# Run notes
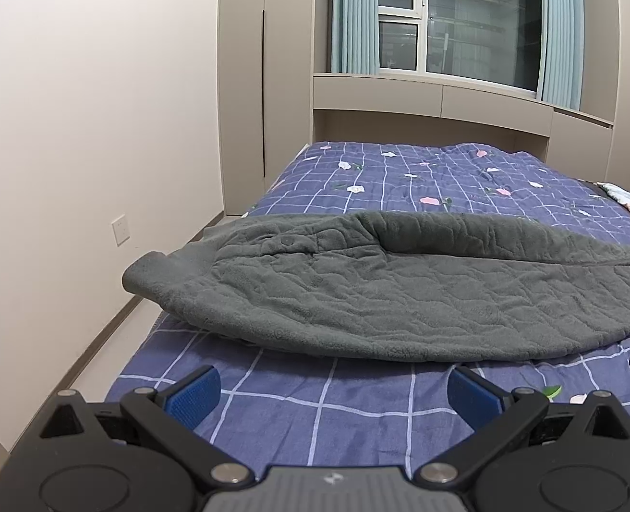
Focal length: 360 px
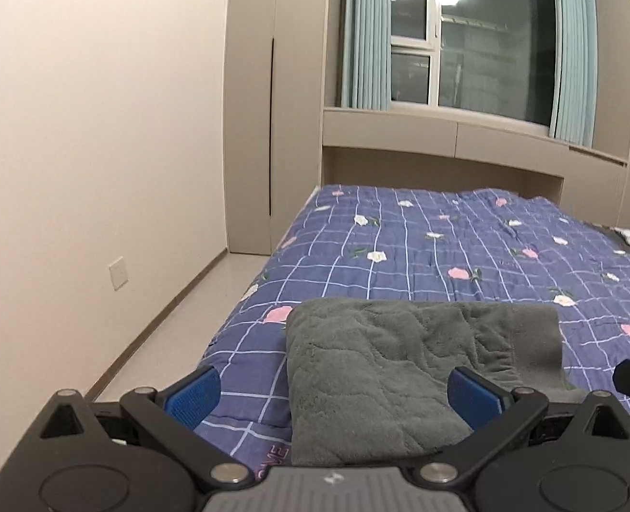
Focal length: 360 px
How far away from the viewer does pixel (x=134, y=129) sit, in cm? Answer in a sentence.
Pixel (x=134, y=129) sits about 114.1 centimetres away.
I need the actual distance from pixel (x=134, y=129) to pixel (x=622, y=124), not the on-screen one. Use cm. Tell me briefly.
Around 259.9 centimetres, point to point.
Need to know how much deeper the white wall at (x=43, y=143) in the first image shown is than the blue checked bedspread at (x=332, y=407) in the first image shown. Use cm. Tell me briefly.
by 53.9 centimetres
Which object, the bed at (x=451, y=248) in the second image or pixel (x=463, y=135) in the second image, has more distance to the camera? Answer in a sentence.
Pixel (x=463, y=135) in the second image is the farther one.
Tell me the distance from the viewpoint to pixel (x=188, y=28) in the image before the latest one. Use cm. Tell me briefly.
144.3 centimetres from the camera.
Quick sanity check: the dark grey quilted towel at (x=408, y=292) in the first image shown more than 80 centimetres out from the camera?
no
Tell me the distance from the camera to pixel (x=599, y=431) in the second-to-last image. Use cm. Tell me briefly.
6.7 centimetres, roughly.
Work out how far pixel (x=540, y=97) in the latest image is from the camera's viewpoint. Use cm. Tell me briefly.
Somewhere near 216.4 centimetres.
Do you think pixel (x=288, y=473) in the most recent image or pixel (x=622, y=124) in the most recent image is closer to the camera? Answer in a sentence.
It looks like pixel (x=288, y=473) in the most recent image is nearer.
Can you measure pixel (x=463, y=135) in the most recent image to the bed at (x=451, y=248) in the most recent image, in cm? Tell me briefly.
About 117.5 centimetres, straight-line.
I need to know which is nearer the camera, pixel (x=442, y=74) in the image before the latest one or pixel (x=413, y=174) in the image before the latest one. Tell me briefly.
pixel (x=413, y=174) in the image before the latest one
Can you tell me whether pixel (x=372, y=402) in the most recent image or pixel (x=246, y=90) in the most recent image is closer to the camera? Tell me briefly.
Should be pixel (x=372, y=402) in the most recent image.
